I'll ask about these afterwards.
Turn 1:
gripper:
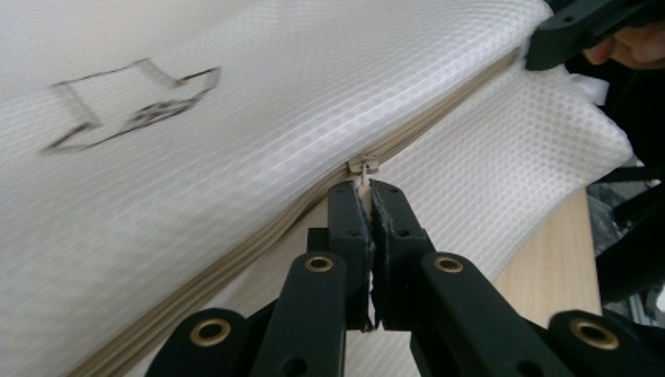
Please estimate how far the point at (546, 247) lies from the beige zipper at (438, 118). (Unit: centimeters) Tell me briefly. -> Somewhere around 12.1 cm.
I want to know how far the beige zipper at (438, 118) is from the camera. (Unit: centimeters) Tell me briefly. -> 11.4 cm.
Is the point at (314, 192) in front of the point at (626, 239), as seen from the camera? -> Yes.
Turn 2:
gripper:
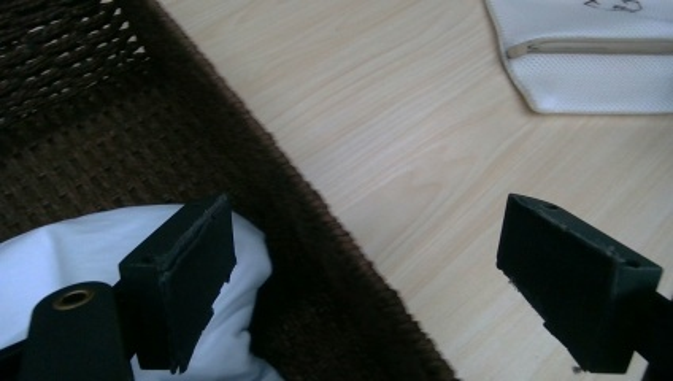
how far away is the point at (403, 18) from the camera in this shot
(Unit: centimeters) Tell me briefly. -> Depth: 35.1 cm.
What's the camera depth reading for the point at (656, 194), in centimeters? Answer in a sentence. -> The depth is 27.5 cm.
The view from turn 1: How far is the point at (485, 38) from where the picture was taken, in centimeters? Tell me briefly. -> Maybe 11.1 cm.
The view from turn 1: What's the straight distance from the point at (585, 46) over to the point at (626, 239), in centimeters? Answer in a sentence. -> That's roughly 34.0 cm.
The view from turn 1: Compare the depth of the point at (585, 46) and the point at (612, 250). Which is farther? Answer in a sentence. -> The point at (612, 250) is further.
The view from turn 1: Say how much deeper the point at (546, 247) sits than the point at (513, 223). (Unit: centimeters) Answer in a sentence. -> That's about 5.6 cm.
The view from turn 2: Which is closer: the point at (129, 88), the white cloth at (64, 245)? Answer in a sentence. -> The white cloth at (64, 245) is closer to the camera.
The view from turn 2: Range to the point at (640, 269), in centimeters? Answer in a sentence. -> The camera is 6.2 cm from the point at (640, 269).
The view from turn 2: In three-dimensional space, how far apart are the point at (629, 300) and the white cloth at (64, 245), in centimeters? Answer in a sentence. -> I get 22.7 cm.
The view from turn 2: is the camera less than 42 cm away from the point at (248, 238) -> Yes.
